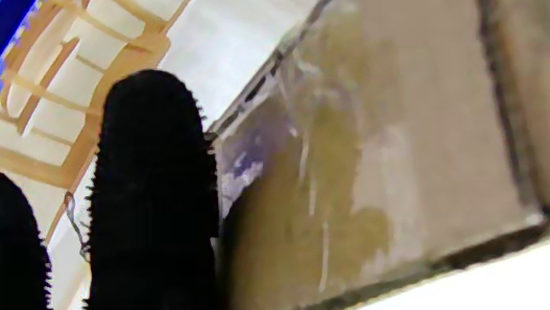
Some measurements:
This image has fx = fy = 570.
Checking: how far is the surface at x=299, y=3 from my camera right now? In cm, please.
88.5 cm
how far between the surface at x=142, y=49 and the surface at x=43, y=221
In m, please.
0.270 m
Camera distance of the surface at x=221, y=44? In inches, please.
32.1 in
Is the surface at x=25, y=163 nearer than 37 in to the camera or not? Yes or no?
yes
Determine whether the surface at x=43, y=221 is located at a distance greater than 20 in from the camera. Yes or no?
yes
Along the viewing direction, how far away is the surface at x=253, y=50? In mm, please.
818 mm
